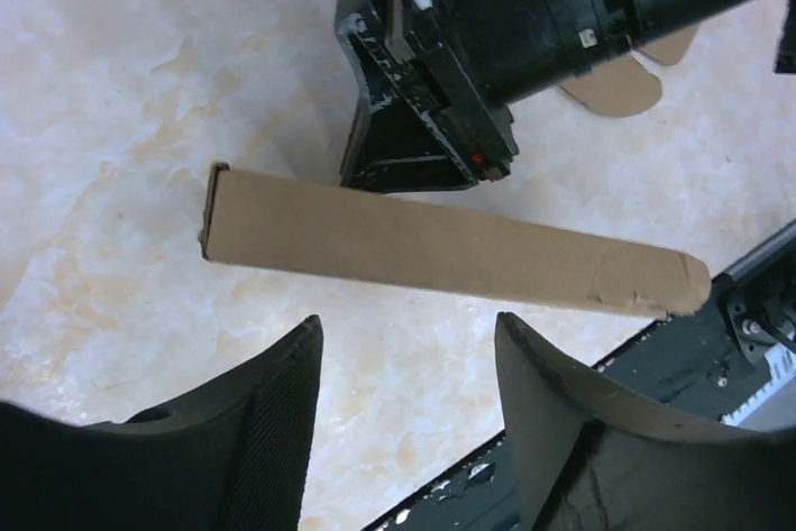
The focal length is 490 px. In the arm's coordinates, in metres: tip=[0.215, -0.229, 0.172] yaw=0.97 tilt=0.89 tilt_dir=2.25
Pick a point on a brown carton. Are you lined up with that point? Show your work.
Brown carton: at (286, 225)
Spot straight below the gripper: (326, 285)
Offset right in the picture: about -0.035 m
Offset up in the picture: about 0.030 m
Picture right, in the arm's axes = (cos(yaw), sin(yaw)) = (cos(0.97), sin(0.97)) = (0.565, 0.825)
Picture up, in the arm's axes = (-sin(yaw), cos(yaw)) = (-0.825, 0.565)
Move = offset right * picture right + offset up * picture up = -0.035 * (0.565, 0.825) + 0.030 * (-0.825, 0.565) = (-0.045, -0.012) m
New position = tip + move = (0.215, -0.229) + (-0.045, -0.012) = (0.170, -0.241) m
Length of the move = sqrt((-0.045)^2 + (-0.012)^2) = 0.047 m
Lined up (within 0.02 m)? 0.047 >= 0.02, so no
